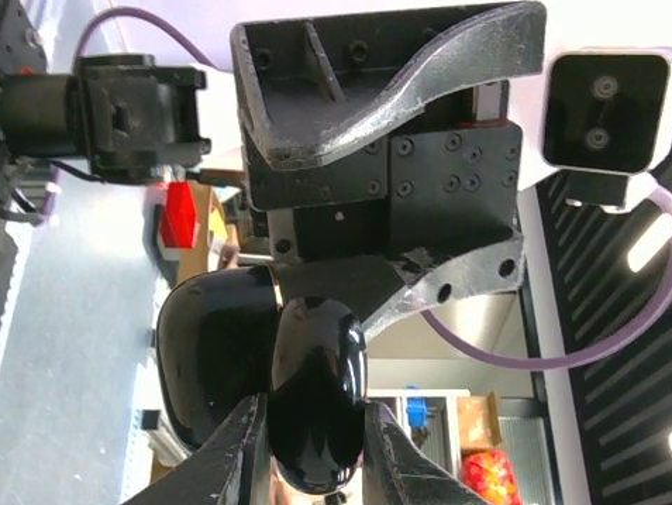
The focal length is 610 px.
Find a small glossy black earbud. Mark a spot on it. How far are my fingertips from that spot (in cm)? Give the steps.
Where the fingertips would meet: pixel (312, 415), depth ~ 14.9 cm
Small glossy black earbud: pixel (317, 371), depth ~ 12.6 cm
Ahead = object depth - fingertip depth = 12.6 - 14.9 = -2.3 cm
Right of the fingertips ~ 0.1 cm
Down from the fingertips ~ -1.2 cm
Straight-line distance = sqrt(ahead**2 + right**2 + down**2) = sqrt((-2.3)**2 + 0.1**2 + (-1.2)**2) = 2.6 cm
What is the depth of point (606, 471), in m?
3.870
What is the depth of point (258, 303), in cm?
14.1
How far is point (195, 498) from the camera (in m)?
0.086
